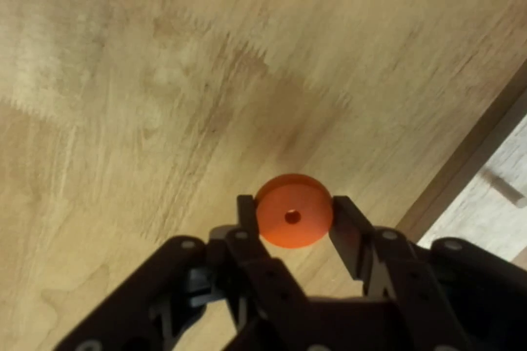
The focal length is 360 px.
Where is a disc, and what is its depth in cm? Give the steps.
Location: (293, 232)
Edge pixels: (292, 174), (296, 248)
Size in the image = sqrt((296 - 292)^2 + (248 - 174)^2) = 74 px
True size: about 3.5 cm
Depth = focal length * true size / size in the image = 360 * 3.5 / 74 = 17.0 cm
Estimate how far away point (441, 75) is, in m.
0.171
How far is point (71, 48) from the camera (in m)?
0.177
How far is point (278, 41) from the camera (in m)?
0.168
